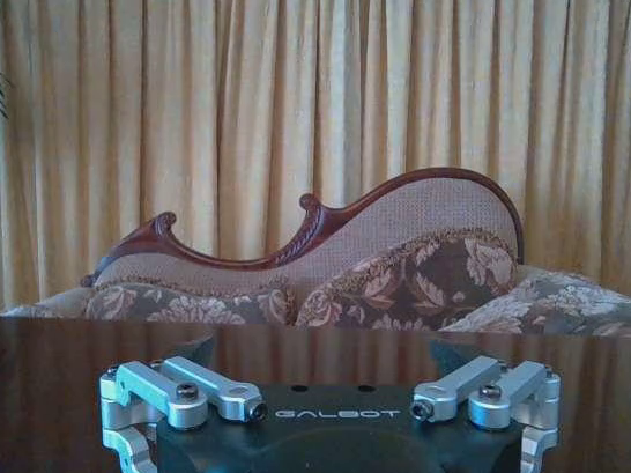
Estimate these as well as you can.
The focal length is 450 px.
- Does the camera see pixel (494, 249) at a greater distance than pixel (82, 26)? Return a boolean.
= False
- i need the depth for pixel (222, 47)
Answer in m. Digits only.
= 2.22
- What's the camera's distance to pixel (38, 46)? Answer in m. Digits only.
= 2.22
